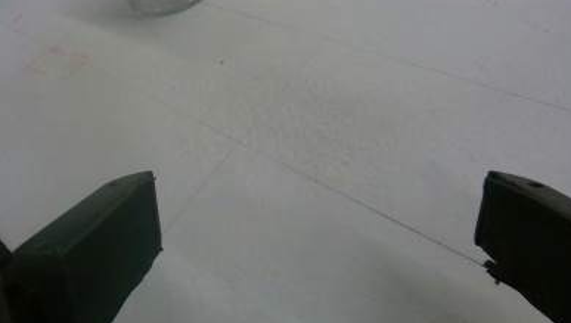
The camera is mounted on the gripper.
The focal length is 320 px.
### Where along the depth axis is point (365, 276), counting from the camera? Use centimetres. A rough figure will do. Answer in JSON.
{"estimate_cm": 13}

### Along the viewing direction, how far away is point (329, 232)? Use centimetres. A rough figure will do. Answer in JSON.
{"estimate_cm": 14}

### Figure out whether point (248, 99) or point (524, 273) is nearer the camera. Answer in JSON.
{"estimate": "point (524, 273)"}

### Find the distance between point (272, 68) and the camera. Use centimetres. A rough figure will do. Answer in JSON.
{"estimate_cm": 20}

### Estimate how far from the lens point (511, 70) is. Use centimetres. A rough figure will do. Answer in JSON.
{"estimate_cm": 18}

### Not the pixel distance, the real one: how far is point (511, 70) from point (365, 276)? Use centimetres. A rough figure will do. Answer in JSON.
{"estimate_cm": 14}

